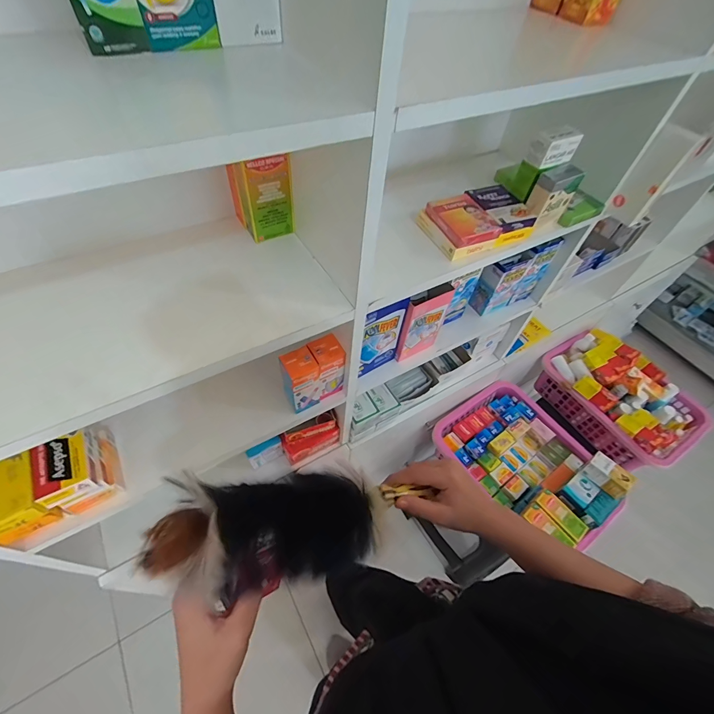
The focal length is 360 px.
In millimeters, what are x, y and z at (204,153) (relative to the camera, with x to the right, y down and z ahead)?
(-108, -144, 254)

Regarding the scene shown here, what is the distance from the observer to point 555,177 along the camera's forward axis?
1.823ft

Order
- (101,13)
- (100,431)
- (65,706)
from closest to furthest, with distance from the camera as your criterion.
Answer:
1. (101,13)
2. (100,431)
3. (65,706)

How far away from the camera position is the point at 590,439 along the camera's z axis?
1.054 metres

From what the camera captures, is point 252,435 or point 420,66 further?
point 420,66

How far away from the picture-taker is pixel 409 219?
56.1 centimetres

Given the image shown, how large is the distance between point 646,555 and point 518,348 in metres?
1.847

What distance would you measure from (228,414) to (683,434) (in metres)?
1.210

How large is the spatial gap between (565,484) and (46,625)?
1.651 metres

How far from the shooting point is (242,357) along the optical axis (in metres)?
0.407

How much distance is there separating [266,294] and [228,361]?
0.107 m

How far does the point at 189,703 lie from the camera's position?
0.277m

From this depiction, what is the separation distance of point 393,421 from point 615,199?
0.588 meters

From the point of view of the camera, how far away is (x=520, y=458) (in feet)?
3.071

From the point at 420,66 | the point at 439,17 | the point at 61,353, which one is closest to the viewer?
the point at 61,353

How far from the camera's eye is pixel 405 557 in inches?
49.94

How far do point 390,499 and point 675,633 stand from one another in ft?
0.934

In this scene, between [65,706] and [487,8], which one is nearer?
[487,8]

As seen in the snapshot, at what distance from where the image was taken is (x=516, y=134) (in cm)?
65.1

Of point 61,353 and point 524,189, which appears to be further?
point 524,189

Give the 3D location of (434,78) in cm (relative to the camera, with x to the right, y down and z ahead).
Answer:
(18.3, -66.3, 85.4)

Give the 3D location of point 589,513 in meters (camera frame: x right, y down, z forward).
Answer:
(0.517, 0.347, 0.799)

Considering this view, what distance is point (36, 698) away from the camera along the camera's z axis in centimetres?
108.3
